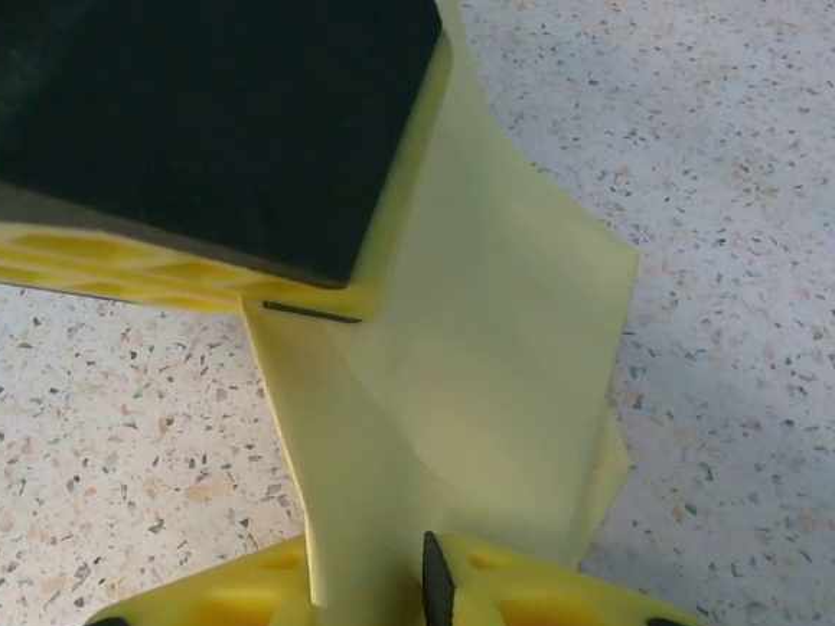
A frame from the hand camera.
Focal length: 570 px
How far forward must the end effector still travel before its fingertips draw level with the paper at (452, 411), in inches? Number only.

2.0

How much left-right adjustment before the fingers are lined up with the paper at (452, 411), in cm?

1.7 to the right

